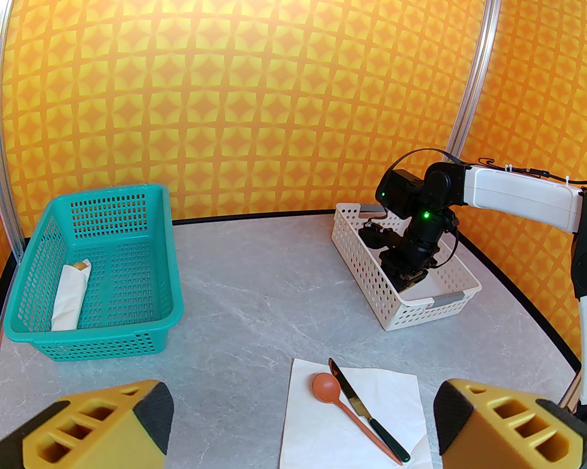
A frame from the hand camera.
The distance between the camera and the point at [378, 95] comes out to 25.8 in.
The z-distance from the camera to the point at [93, 379] is 12.3 in.
The estimated distance from the point at [317, 117] to the point at [375, 416] is 23.1 in.
From the lens, the point at [382, 280] is about 19.3 in away.
The distance from the camera to the point at [317, 117] is 25.1 in.
The vector from the point at [378, 95] to the point at [382, 280] has a length of 17.8 in.
The depth of the point at [551, 254] is 22.6 in.
